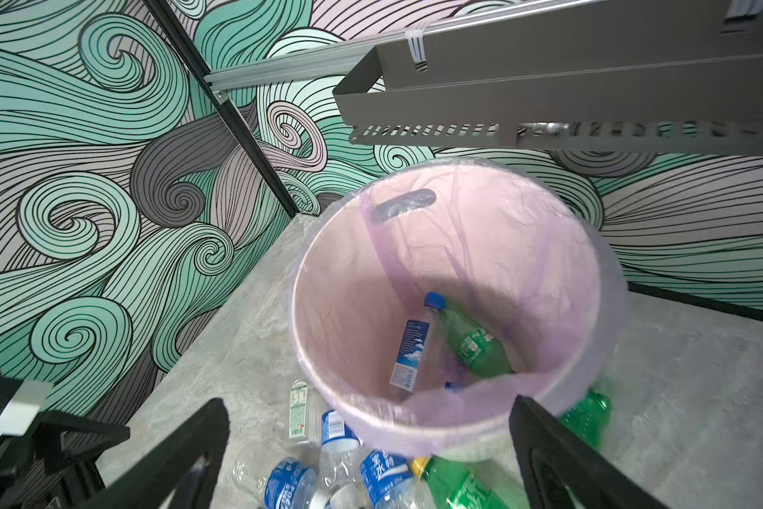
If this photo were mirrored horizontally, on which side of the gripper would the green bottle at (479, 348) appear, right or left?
Left.
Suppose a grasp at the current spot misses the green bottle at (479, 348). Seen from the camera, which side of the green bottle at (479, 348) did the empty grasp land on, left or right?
Left.
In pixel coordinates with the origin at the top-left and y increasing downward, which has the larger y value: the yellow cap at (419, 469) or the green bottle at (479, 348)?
The yellow cap.
